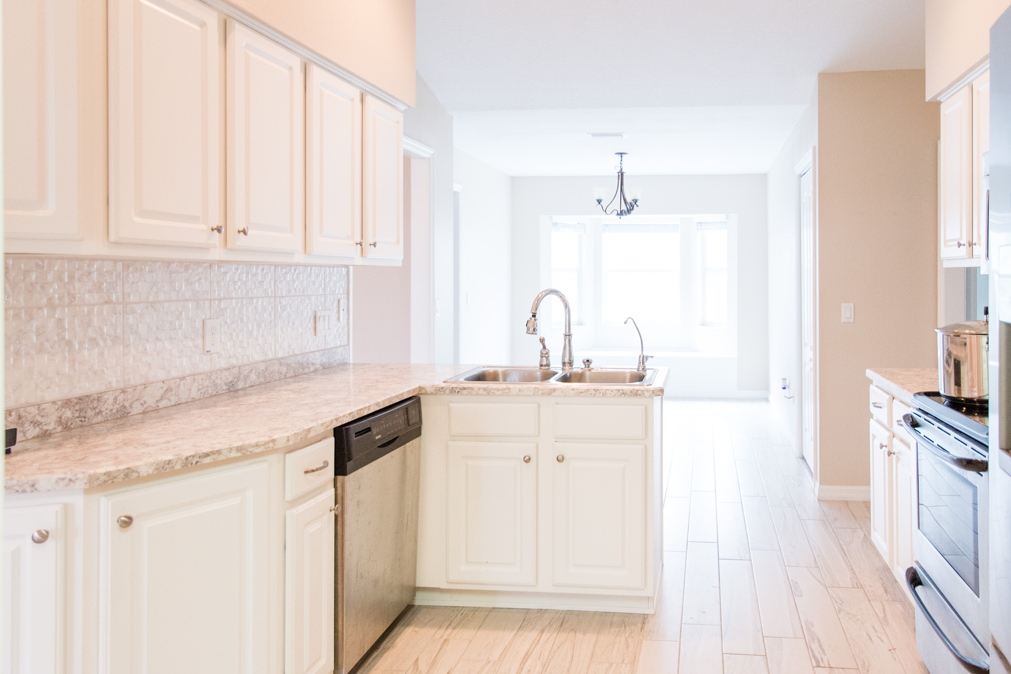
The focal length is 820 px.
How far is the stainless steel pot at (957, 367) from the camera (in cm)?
238.9
